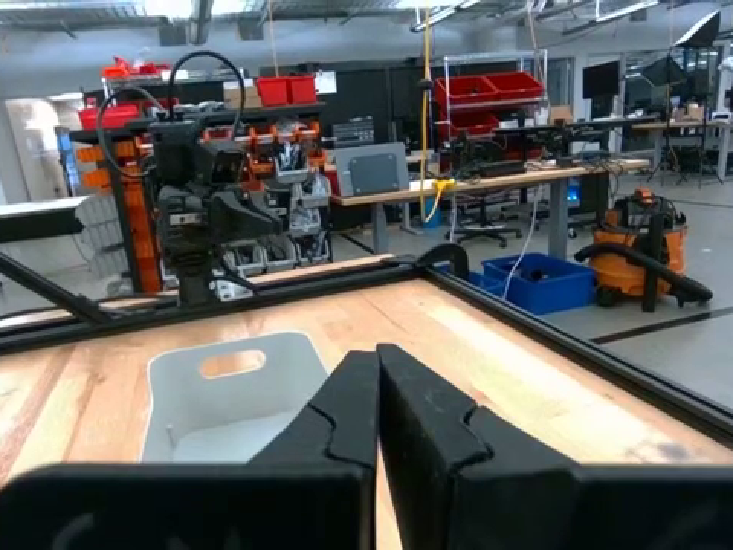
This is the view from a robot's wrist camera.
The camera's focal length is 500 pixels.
Pixel [489, 359] has a depth from the camera of 0.54 metres.
From the look of it, pixel [374, 174] is 2.36 metres from the camera.
Between pixel [12, 148] and pixel [313, 216], the lens is nearest to pixel [313, 216].
